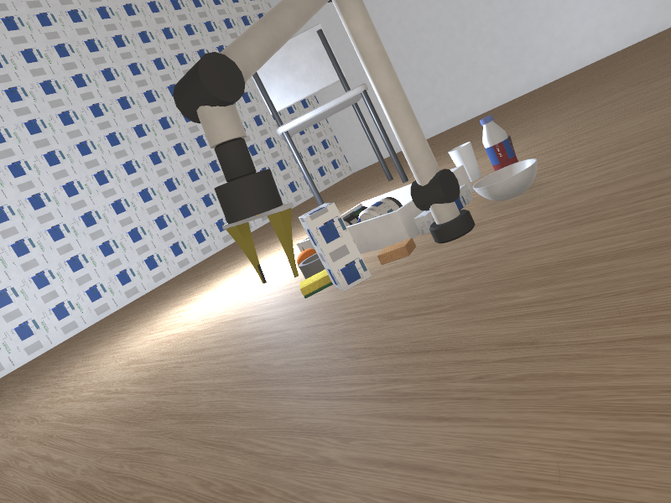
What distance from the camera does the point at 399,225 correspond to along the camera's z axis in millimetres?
1110

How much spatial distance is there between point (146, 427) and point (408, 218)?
2.195ft

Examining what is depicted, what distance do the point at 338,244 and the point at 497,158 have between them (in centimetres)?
48.2

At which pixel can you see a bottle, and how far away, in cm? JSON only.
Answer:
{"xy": [496, 144], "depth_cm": 117.0}

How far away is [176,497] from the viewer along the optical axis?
1.748 ft

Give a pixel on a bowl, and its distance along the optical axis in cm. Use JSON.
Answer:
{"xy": [509, 184], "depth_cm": 99.7}

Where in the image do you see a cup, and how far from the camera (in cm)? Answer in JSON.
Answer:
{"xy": [466, 159], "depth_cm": 141.1}

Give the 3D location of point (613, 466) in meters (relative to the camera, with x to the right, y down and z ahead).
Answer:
(0.171, 0.132, 0.306)

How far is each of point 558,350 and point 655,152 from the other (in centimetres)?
59.6

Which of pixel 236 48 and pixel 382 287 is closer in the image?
pixel 236 48

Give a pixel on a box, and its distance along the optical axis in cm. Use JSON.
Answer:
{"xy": [397, 251], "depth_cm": 100.9}

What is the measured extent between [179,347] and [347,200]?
159.2cm

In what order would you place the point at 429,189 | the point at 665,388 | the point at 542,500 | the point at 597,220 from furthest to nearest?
the point at 429,189 → the point at 597,220 → the point at 665,388 → the point at 542,500

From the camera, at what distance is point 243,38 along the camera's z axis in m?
0.68

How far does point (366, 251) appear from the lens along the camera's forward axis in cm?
122.2

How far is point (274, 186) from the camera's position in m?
0.65

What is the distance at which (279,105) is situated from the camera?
248.9cm

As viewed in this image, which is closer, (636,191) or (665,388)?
(665,388)

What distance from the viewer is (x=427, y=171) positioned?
93.8 centimetres

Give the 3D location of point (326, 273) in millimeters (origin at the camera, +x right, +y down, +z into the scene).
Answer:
(-19, 49, 1096)

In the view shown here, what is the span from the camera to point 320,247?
96.4cm
